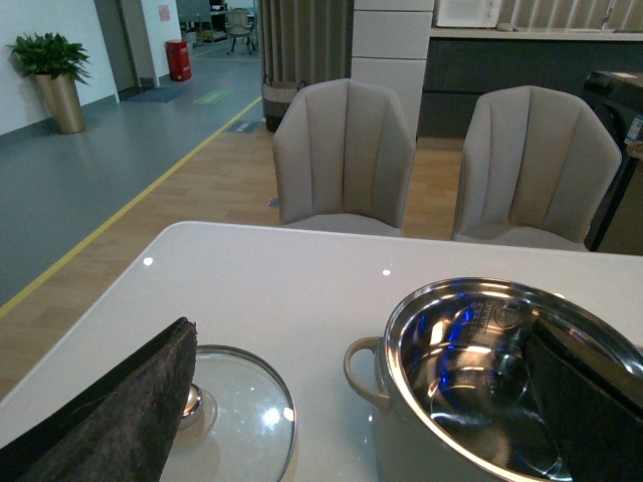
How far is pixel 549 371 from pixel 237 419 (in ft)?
1.42

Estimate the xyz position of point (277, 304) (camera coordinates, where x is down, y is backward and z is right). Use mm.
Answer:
(93, -647, -68)

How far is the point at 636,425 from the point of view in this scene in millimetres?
69

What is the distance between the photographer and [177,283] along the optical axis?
693 millimetres

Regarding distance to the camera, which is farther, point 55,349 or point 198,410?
point 55,349

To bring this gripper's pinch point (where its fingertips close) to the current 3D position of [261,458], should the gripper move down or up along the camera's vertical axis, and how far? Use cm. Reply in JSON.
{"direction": "down", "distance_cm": 20.2}

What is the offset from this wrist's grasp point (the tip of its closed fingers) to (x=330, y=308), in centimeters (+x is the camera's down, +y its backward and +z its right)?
(7.7, -53.7, 0.7)

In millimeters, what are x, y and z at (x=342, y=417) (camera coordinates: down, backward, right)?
(200, -468, 26)

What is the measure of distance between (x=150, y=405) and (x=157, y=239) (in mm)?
797

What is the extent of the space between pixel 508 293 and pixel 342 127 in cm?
109.4

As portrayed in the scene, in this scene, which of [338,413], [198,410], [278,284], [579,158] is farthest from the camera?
[579,158]

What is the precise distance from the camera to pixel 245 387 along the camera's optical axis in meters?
0.50

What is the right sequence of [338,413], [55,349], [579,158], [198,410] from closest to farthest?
[198,410]
[338,413]
[55,349]
[579,158]

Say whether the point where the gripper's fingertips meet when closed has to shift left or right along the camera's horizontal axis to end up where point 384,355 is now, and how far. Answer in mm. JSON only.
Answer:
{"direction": "right", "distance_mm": 50}

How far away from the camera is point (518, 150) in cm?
137.0

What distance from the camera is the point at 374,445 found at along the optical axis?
437 millimetres

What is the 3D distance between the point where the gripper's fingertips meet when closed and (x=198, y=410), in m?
0.37

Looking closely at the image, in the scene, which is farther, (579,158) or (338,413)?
(579,158)

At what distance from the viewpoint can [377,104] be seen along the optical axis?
1.36 m

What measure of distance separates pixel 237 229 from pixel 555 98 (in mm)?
1156

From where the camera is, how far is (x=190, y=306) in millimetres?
642

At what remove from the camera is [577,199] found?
1.34 metres

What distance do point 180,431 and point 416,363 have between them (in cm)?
25.5

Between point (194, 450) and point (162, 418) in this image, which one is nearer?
point (162, 418)

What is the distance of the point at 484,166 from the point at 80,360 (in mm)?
1259

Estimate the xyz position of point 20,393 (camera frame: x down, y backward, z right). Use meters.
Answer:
(0.184, -0.499, -0.376)

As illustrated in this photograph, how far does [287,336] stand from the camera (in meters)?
0.58
